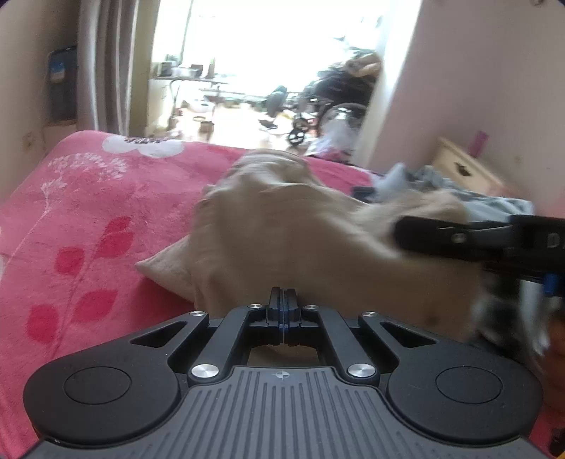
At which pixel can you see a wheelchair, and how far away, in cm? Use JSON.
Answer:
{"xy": [332, 106], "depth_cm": 182.4}

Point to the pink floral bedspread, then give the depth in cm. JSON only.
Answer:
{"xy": [88, 212], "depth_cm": 30.4}

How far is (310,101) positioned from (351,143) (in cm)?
55.9

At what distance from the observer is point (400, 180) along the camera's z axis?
15.79 inches

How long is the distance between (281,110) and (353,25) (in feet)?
4.158

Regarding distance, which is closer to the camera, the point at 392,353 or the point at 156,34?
the point at 392,353

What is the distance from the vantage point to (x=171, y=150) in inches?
18.90

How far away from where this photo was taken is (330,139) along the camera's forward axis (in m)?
1.778

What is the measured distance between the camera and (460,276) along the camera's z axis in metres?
0.138

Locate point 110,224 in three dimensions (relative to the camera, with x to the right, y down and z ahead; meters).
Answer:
(-0.236, -0.010, 0.299)

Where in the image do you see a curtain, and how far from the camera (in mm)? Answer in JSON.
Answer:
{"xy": [102, 67], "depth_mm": 836}

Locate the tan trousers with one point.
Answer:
(300, 240)

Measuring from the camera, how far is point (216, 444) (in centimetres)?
3.7

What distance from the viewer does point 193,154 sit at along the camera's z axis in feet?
1.575

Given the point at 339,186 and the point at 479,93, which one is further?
the point at 479,93

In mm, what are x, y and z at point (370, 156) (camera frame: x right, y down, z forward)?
(530, -463, 1517)

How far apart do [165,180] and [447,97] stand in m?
1.550

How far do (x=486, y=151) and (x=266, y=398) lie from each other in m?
1.680

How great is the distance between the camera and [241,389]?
0.177ft

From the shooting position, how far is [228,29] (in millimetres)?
1856
